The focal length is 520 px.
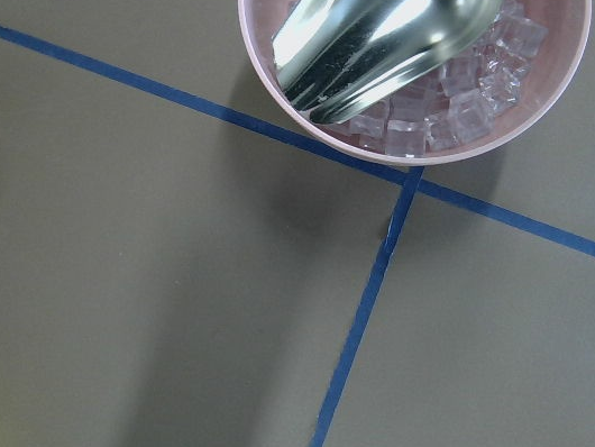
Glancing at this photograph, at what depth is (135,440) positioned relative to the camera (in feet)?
1.195

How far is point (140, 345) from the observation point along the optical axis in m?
0.371

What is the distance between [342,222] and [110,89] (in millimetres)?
202

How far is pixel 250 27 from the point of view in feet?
0.995

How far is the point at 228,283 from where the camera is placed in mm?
374

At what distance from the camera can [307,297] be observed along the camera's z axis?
14.60 inches

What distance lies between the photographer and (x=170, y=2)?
397 millimetres

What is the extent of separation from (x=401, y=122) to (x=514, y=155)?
10.6 centimetres

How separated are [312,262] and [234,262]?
5.7cm

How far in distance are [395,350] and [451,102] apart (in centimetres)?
17.2

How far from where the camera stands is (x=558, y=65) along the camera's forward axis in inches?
11.82

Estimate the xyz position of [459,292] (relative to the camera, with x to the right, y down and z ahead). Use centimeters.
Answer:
(11.5, 4.9, 36.8)

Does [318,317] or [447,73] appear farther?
[318,317]

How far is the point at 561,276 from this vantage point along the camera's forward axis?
0.367m

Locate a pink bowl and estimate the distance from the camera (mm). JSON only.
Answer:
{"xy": [264, 15], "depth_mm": 328}

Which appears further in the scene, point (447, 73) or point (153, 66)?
point (153, 66)

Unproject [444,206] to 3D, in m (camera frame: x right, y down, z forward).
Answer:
(0.106, -0.013, 0.374)

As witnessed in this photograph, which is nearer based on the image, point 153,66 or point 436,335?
point 436,335
